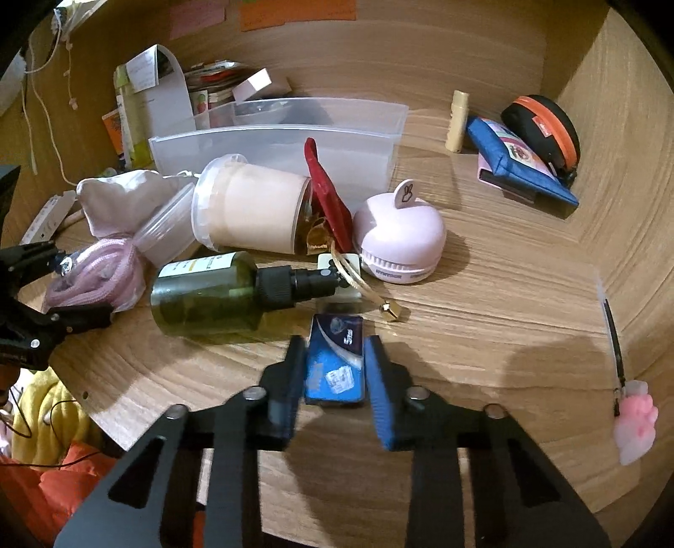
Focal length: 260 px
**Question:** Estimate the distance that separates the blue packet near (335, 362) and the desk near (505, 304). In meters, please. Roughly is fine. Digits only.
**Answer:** 0.12

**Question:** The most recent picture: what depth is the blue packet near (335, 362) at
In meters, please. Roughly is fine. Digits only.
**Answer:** 0.12

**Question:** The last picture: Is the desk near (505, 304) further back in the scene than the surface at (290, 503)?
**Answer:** Yes.

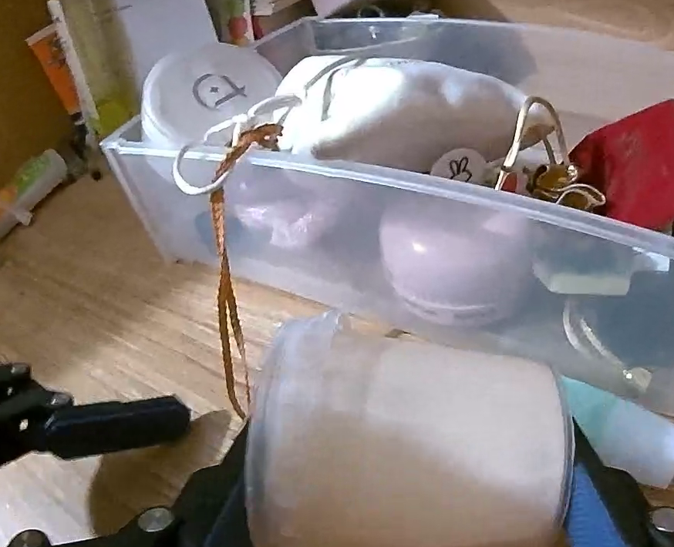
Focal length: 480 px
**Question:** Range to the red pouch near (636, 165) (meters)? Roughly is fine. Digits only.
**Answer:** 0.15

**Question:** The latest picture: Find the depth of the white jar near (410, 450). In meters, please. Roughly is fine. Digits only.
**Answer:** 0.09

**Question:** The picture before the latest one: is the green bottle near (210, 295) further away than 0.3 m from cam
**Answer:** No.

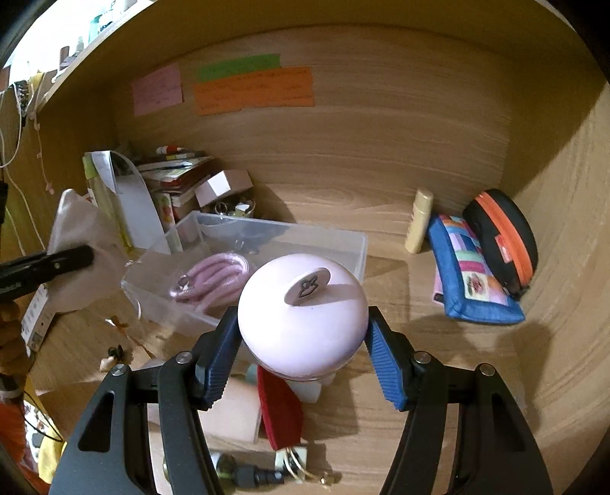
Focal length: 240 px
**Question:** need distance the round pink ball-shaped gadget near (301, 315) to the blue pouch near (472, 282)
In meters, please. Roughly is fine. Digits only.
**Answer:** 0.23

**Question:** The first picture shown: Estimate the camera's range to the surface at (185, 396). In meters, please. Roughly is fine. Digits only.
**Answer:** 0.11

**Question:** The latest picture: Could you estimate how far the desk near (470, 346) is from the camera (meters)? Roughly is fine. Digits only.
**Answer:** 0.21

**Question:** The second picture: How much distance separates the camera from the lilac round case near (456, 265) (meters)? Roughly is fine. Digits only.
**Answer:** 0.14

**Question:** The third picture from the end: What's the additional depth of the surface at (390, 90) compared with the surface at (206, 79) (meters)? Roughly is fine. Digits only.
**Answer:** 0.07

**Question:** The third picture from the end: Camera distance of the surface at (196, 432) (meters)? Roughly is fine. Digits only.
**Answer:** 0.06

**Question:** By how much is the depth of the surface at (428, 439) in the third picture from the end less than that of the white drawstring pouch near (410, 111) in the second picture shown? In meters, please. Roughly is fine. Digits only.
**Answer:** 0.08

